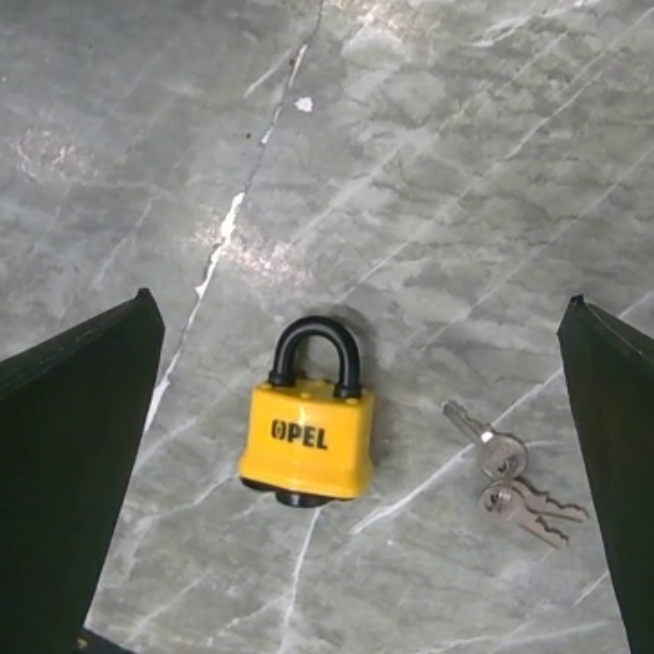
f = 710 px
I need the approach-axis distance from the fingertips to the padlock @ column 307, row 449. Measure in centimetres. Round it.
2 cm.
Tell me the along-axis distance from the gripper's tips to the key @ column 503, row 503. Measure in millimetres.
14 mm.
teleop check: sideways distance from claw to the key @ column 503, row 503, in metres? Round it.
0.05 m to the right.
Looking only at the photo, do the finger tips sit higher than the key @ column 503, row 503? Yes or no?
Yes.
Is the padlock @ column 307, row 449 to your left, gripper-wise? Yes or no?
Yes.
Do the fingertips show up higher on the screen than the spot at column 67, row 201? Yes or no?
No.
